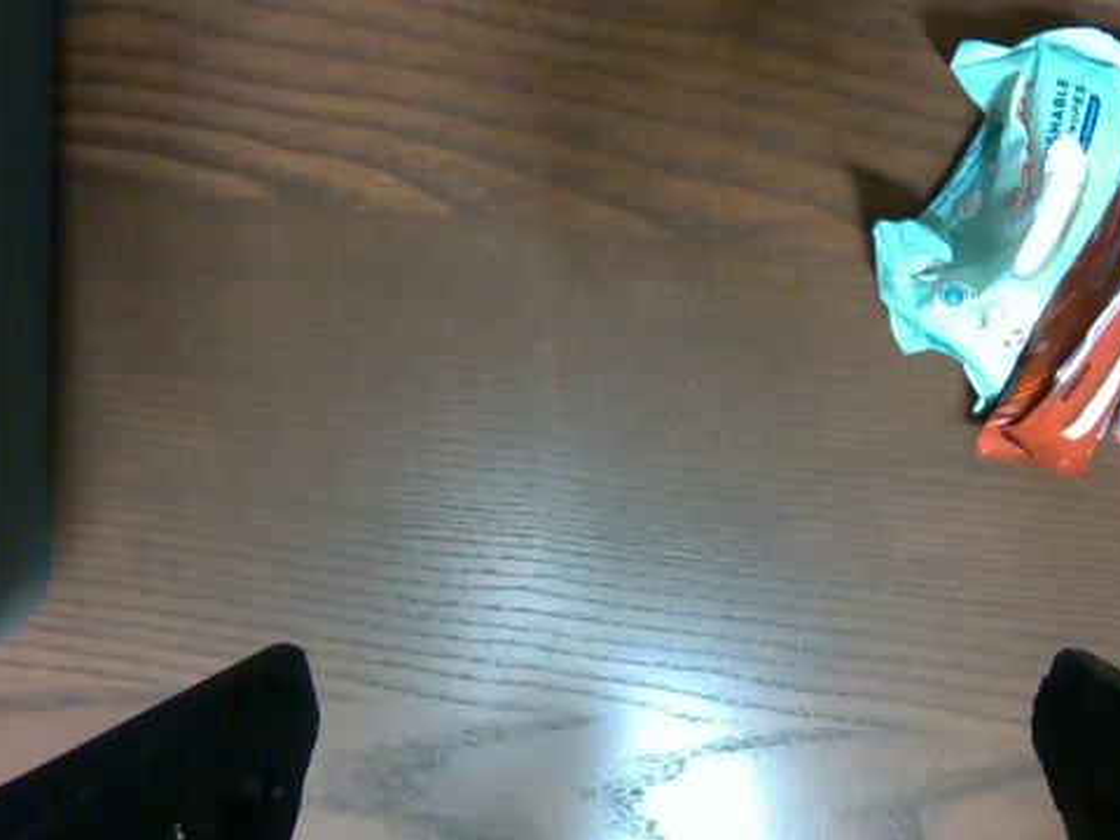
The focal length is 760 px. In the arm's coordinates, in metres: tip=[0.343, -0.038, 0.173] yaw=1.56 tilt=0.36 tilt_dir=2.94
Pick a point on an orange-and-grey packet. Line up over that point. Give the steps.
Orange-and-grey packet: at (1046, 424)
Where the gripper would land: (631, 463)
Offset right in the picture ≈ 0.142 m
Offset up in the picture ≈ 0.018 m
Picture right, in the arm's axes = (cos(yaw), sin(yaw)) = (cos(1.56), sin(1.56)) = (0.011, 1.000)
Picture up, in the arm's axes = (-sin(yaw), cos(yaw)) = (-1.000, 0.011)
Move = offset right × picture right + offset up × picture up = 0.142 × (0.011, 1.000) + 0.018 × (-1.000, 0.011) = (-0.016, 0.142) m
Target = tip + move = (0.343, -0.038) + (-0.016, 0.142) = (0.327, 0.104) m
Distance to move = √((-0.016)² + 0.142²) = 0.143 m
Lined up before the move (within 0.02 m)? 0.143 ≥ 0.02, so no
